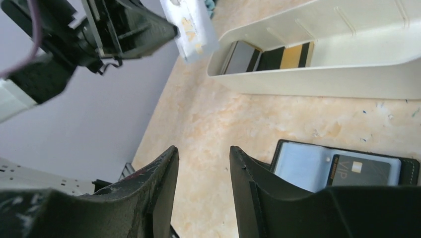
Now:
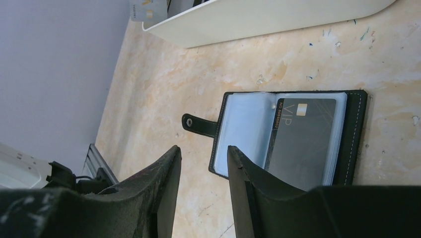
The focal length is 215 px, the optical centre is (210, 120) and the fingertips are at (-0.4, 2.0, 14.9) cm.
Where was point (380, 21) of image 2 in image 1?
out of view
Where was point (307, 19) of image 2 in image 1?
[362, 91]
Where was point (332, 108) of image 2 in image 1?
[386, 170]
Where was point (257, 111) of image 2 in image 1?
[312, 161]
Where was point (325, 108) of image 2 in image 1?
[380, 169]
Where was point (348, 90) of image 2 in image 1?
[401, 157]
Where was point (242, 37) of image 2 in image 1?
[297, 94]
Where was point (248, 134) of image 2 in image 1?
[303, 180]
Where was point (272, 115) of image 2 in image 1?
[327, 167]
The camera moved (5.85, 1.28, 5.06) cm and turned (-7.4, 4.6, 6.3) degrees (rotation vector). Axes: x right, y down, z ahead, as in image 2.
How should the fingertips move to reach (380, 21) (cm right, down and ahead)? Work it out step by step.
Same point in image 1: out of view, so can't triangulate
Depth by eye ≈ 16.5 cm
Right of the camera ≈ 13.2 cm
Down from the camera ≈ -7.7 cm
Offset = (right, down, depth) − fingertips = (13.2, -7.7, 16.5) − (-0.4, 2.0, 14.9) = (13.6, -9.7, 1.6) cm
Between the fingers? no
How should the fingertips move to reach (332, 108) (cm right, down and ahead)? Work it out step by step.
Same point in image 1: (386, 170)
Lens distortion: small, but the shift is too small to rely on once the turn is undone
Depth by eye ≈ 17.0 cm
Right of the camera = (x − centre x) × depth ÷ focal length = (332 − 210) × 17.0 ÷ 215 = 9.6 cm
Down from the camera = (y − centre y) × depth ÷ focal length = (108 − 120) × 17.0 ÷ 215 = -0.9 cm
Offset = (right, down, depth) − fingertips = (9.6, -0.9, 17.0) − (-0.4, 2.0, 14.9) = (10.0, -2.9, 2.1) cm
Between the fingers? no
